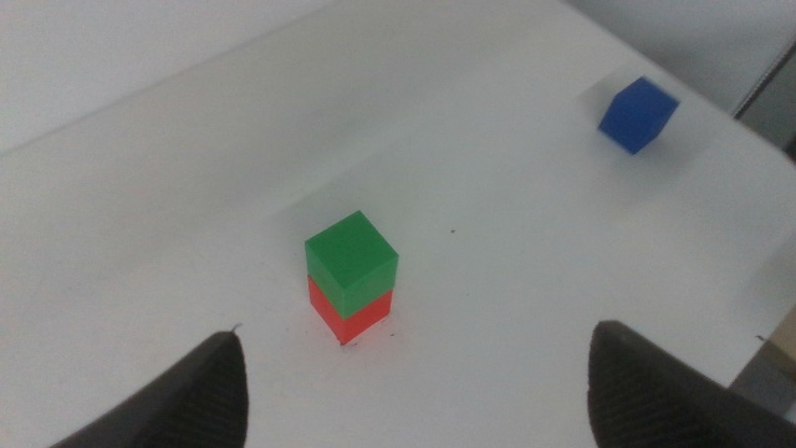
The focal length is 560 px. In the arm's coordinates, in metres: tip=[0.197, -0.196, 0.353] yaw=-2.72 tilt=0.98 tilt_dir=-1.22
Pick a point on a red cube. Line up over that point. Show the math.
Red cube: at (357, 315)
Where the gripper would land: below the picture
Gap right in the picture ≈ -0.014 m
Gap up in the picture ≈ 0.150 m
Picture right, in the arm's axes = (cos(yaw), sin(yaw)) = (cos(-2.72), sin(-2.72)) = (-0.912, -0.409)
Picture up, in the arm's axes = (-sin(yaw), cos(yaw)) = (0.409, -0.912)
Move = gap right × picture right + gap up × picture up = -0.014 × (-0.912, -0.409) + 0.150 × (0.409, -0.912) = (0.074, -0.131) m
New position = tip + move = (0.197, -0.196) + (0.074, -0.131) = (0.271, -0.327) m
Length of the move = √(0.074² + (-0.131)²) = 0.150 m
Lined up already (within 0.02 m)? 0.150 ≥ 0.02, so no
